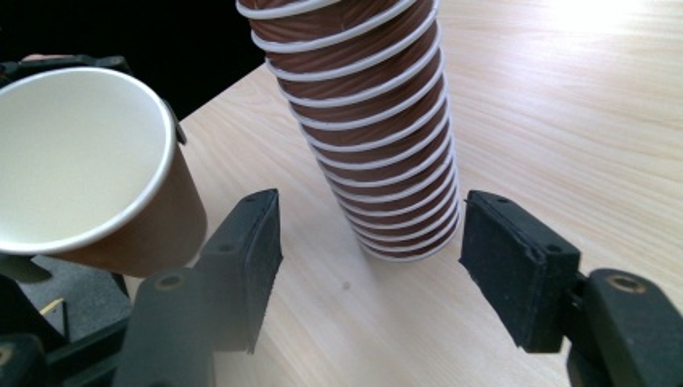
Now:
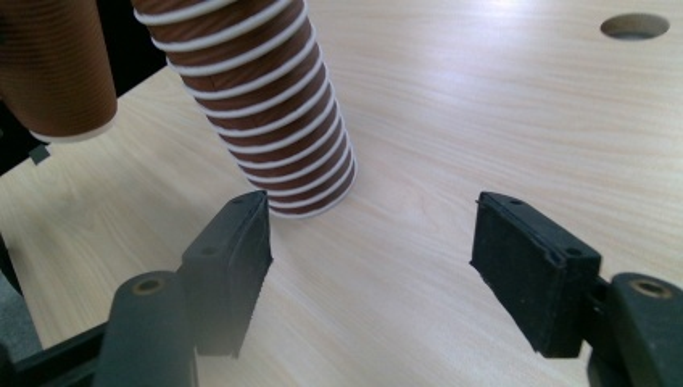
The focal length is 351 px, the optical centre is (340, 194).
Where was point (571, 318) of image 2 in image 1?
on the gripper
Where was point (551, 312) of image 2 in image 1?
on the gripper
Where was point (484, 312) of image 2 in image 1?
out of view
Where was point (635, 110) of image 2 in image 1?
out of view
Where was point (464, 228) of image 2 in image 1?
hidden
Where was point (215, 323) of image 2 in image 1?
on the gripper
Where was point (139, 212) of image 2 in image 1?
hidden
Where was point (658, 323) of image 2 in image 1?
on the gripper
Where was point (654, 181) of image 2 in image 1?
out of view
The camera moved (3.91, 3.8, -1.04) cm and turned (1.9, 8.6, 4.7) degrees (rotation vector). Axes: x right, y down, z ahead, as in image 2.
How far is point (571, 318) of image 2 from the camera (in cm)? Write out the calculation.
Match in image 1: it moves with the camera, so can't triangulate
Depth ~ 7.2 cm
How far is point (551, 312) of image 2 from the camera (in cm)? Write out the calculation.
Match in image 1: it moves with the camera, so can't triangulate
Depth ~ 7.2 cm
